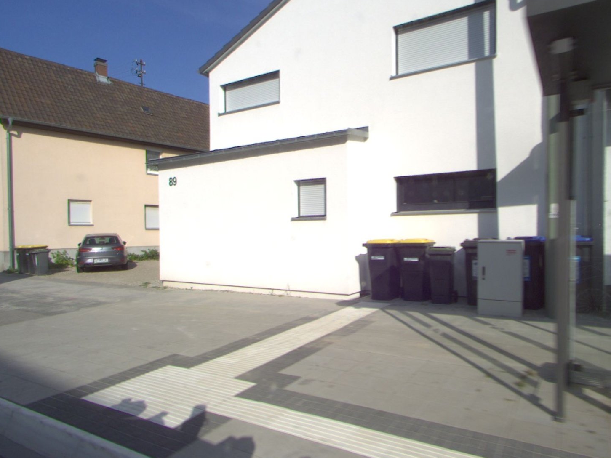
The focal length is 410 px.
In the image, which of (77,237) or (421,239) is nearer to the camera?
(421,239)

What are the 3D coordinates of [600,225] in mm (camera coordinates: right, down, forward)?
(4568, -55, 6080)

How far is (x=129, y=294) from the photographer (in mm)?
9811

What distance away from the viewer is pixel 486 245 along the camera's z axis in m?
5.82

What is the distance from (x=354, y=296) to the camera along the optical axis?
8.04m

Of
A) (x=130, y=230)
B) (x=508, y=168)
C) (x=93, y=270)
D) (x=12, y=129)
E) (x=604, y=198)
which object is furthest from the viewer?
(x=130, y=230)

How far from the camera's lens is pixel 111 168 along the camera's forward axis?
21.0m

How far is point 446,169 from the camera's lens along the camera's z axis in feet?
24.4

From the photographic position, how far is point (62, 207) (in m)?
19.4

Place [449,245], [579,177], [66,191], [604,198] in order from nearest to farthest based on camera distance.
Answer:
[579,177], [604,198], [449,245], [66,191]

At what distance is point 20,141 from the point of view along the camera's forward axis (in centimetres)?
1836

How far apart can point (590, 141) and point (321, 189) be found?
15.3 ft

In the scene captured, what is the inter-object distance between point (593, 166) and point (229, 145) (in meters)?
7.83

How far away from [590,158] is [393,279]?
3.61 meters

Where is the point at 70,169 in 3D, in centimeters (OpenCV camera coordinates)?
(-1061, -256, 1967)

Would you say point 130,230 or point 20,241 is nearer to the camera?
point 20,241

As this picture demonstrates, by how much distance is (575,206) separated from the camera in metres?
3.17

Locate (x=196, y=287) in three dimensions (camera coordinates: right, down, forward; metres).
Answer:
(-2.66, 1.40, 10.34)

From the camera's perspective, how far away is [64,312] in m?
8.14

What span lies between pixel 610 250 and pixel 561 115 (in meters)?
3.61

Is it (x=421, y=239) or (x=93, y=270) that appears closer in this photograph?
(x=421, y=239)

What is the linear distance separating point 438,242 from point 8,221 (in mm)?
18027

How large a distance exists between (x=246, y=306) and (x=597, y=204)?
5.98m
